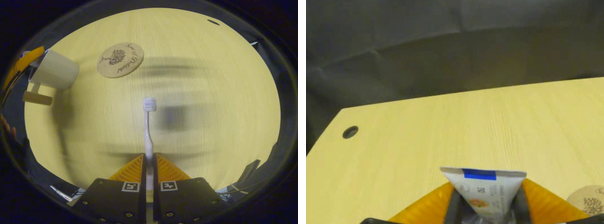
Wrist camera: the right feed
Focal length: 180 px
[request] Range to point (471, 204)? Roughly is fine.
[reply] Point (471, 204) has a depth from the camera of 5 inches.
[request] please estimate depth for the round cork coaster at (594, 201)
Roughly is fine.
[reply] Along the camera's viewing axis, the round cork coaster at (594, 201) is 7 inches out.
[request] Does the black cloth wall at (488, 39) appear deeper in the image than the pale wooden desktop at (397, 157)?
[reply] yes
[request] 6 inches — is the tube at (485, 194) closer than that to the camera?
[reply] yes
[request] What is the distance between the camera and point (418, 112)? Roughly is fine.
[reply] Point (418, 112) is at a depth of 21 inches.
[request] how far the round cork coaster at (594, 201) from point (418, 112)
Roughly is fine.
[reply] The vector from the round cork coaster at (594, 201) to point (418, 112) has a length of 20 inches.
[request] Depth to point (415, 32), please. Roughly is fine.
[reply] The distance from the camera to point (415, 32) comes out to 20 inches.
